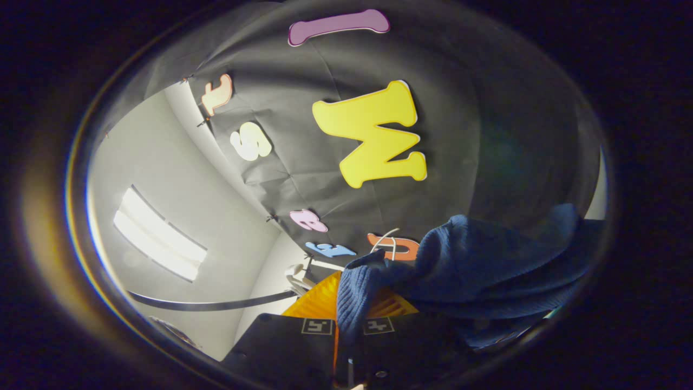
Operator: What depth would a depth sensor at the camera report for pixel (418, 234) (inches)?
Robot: 27.9
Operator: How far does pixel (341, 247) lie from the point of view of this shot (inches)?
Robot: 40.6
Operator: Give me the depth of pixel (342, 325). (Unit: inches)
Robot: 2.3
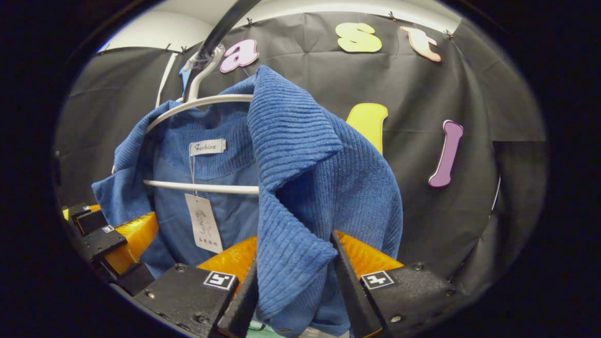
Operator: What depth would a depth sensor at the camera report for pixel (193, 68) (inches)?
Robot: 5.5
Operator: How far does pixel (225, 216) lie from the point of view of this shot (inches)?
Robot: 6.4
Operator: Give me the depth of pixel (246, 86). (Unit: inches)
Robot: 4.8
